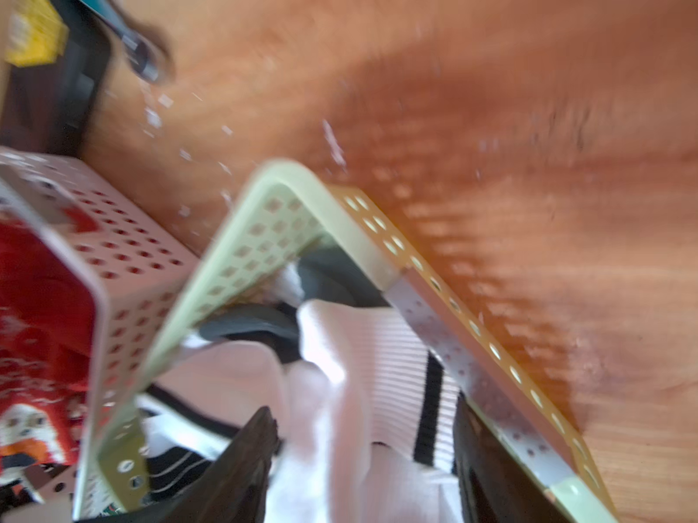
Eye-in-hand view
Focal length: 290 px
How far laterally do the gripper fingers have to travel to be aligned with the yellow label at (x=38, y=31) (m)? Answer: Left by 0.281 m.
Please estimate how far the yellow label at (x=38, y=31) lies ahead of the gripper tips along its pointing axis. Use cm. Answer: Around 23.7 cm.
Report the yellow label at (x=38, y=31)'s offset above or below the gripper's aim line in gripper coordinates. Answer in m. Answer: Up by 0.136 m.
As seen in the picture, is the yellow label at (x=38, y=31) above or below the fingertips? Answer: Above.
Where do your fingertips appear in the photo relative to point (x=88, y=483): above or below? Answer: Above.
